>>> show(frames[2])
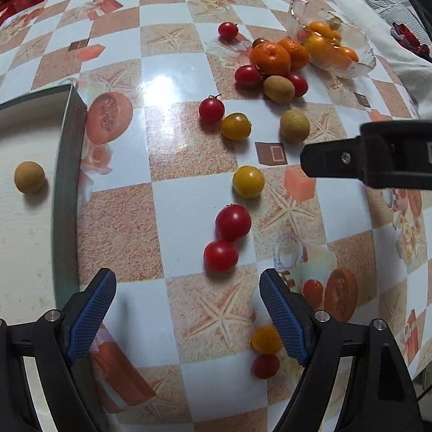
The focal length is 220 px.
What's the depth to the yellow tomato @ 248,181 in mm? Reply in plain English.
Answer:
It's 135 millimeters away.
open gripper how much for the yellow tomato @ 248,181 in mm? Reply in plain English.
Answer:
My estimate is 21 millimeters.
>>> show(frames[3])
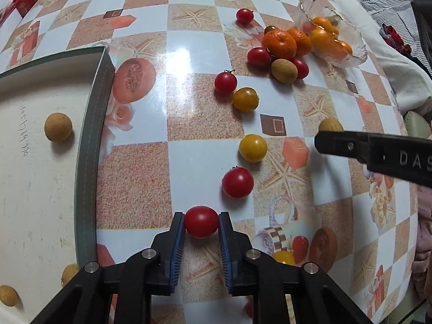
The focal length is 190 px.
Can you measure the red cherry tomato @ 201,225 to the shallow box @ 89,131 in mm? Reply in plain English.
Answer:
About 98 millimeters apart.
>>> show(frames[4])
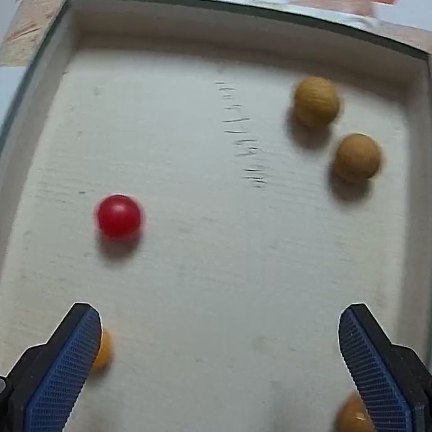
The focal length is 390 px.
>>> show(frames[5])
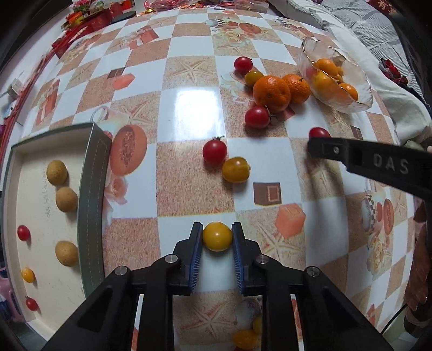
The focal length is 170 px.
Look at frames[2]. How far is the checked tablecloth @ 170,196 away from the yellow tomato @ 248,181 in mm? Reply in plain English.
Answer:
Just about 52 millimeters.
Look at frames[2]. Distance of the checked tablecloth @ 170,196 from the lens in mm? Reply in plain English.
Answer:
Somewhere near 149 millimeters.
